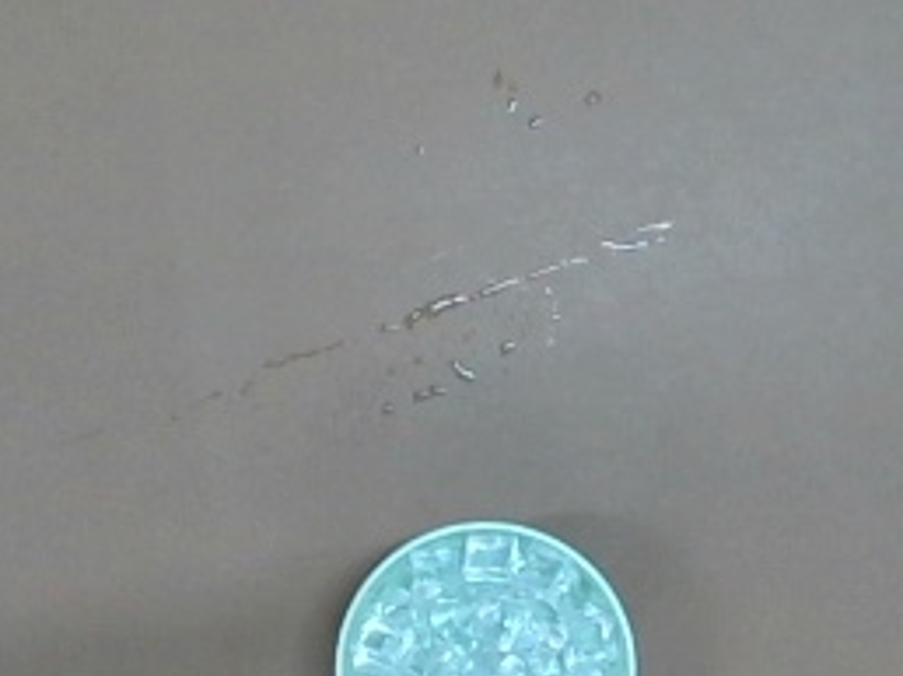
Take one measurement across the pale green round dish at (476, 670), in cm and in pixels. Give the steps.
Physical size ≈ 13.5 cm
Edge pixels: (337, 670), (635, 670)
Size in pixels = 635 - 337 = 298 px
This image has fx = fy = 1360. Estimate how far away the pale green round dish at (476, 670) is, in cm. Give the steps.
Depth = focal length · physical size / size in pixels = 1360 · 13.5 / 298 = 61.6 cm
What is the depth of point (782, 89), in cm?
64.3
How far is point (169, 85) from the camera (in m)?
0.644
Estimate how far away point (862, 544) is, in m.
0.656
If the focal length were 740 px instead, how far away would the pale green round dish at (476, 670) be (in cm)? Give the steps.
Depth = focal length · physical size / size in pixels = 740 · 13.5 / 298 = 33.5 cm
